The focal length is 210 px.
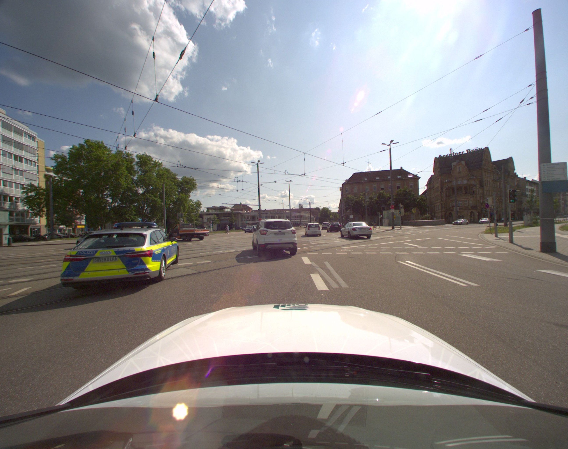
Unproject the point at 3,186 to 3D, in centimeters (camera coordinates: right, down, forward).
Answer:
(-5150, -660, 3842)

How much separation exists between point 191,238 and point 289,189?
4398 centimetres

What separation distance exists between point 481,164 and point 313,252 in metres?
97.2

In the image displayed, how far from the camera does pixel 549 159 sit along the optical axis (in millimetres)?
9110

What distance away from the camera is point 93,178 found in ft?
128

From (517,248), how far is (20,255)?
29687mm

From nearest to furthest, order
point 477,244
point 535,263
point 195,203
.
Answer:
1. point 535,263
2. point 477,244
3. point 195,203

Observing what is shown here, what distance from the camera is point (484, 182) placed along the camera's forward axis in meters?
75.2

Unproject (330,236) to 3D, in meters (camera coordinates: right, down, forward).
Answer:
(4.51, 1.37, 22.81)

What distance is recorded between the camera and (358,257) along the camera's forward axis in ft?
28.5

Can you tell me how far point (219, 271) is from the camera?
6.75 meters

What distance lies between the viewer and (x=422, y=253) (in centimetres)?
966

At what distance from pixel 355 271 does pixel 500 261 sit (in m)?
5.79

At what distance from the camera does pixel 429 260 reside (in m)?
8.06

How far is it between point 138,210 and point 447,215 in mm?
100461

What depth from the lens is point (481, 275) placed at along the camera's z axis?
19.1ft

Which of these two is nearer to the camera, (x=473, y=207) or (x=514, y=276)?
(x=514, y=276)

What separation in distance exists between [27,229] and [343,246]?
67.0m

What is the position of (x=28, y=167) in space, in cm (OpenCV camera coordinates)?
(-5364, -1128, 4390)

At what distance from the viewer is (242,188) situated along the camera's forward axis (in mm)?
23880

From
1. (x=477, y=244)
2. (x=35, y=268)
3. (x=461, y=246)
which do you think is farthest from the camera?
(x=477, y=244)

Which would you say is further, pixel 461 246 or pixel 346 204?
pixel 346 204
